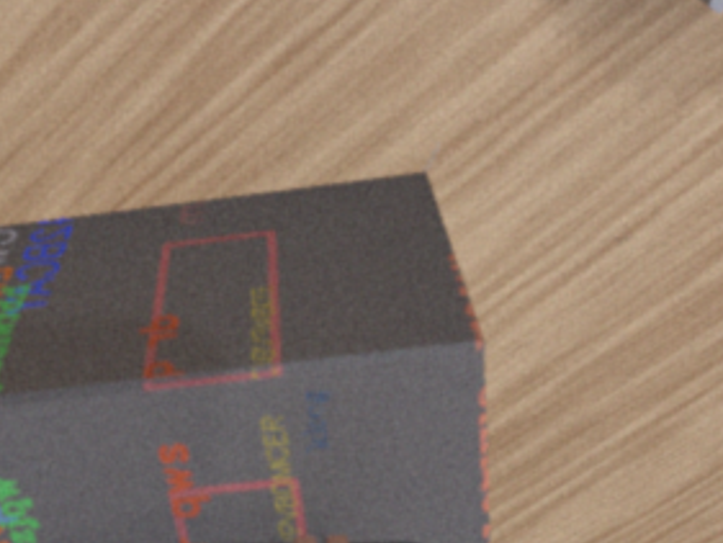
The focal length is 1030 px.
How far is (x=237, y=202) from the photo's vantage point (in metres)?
0.127

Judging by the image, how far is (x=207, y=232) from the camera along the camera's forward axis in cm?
12.0

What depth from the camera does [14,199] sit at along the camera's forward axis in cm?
12.6

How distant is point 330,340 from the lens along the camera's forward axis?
0.099m

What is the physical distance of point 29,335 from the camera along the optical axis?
0.104m

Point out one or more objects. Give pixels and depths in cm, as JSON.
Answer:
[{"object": "box", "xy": [39, 508], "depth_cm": 10.2}]

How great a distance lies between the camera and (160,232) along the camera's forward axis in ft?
0.398

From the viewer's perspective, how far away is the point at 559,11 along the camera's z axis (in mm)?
122
